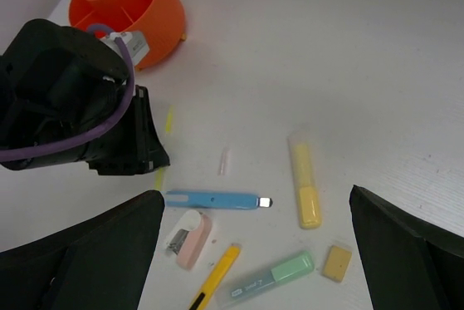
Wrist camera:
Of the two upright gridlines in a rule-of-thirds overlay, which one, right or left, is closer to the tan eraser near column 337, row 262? right
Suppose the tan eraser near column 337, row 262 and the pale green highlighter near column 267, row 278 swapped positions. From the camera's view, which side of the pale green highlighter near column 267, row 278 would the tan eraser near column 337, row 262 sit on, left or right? left
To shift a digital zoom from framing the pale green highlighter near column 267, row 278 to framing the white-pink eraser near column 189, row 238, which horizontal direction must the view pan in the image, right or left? left
